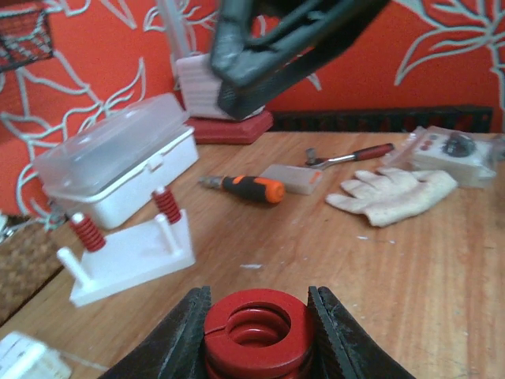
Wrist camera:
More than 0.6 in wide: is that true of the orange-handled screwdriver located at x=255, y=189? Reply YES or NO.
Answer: YES.
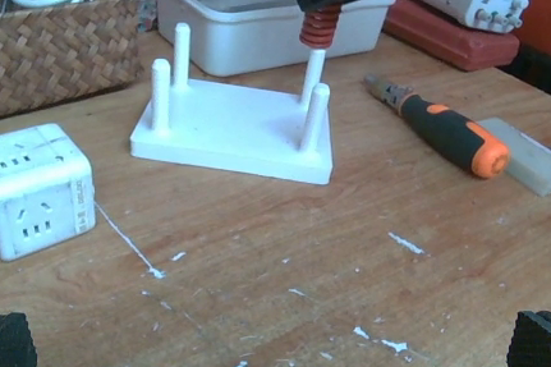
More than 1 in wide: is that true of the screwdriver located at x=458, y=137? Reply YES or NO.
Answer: YES.
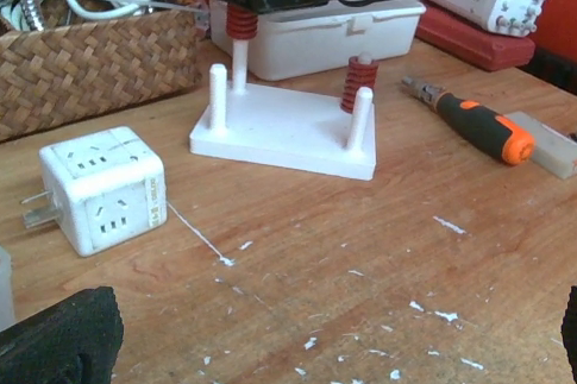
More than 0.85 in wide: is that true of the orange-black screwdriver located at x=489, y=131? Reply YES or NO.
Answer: YES.
